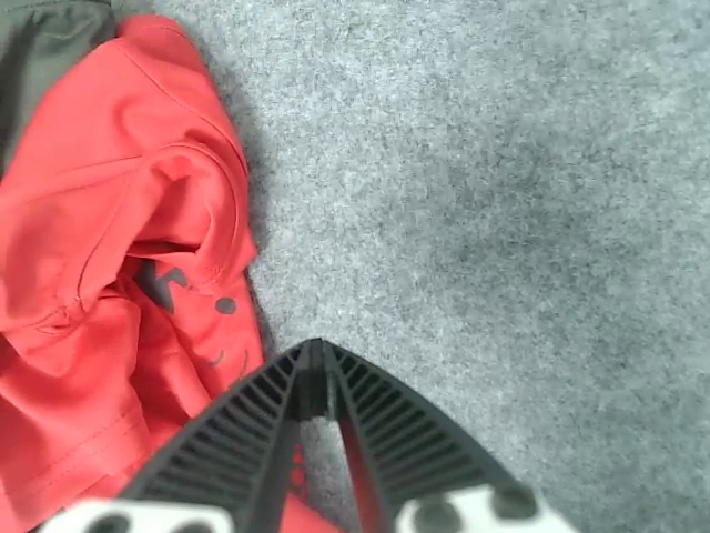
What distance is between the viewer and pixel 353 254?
0.784 feet

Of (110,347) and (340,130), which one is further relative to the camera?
(340,130)

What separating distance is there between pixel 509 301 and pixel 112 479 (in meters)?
0.184

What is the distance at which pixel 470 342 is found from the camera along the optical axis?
22.6cm

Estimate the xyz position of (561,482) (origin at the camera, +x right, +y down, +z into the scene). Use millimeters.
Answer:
(88, 90, 211)

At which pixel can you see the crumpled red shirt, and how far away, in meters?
(121, 223), 0.198 meters

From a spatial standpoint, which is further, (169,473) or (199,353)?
(199,353)

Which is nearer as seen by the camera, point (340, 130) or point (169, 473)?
point (169, 473)

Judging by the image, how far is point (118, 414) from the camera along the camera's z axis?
0.195 metres

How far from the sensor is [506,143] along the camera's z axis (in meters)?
0.230

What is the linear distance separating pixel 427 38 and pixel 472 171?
0.227 ft

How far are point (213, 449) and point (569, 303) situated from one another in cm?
17.7

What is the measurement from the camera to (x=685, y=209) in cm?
21.4

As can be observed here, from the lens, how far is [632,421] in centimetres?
21.0

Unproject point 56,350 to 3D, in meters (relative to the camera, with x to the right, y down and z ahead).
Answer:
(-0.123, 0.034, 0.208)

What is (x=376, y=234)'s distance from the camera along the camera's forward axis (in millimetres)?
238

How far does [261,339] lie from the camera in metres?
0.243

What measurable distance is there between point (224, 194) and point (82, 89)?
77 millimetres
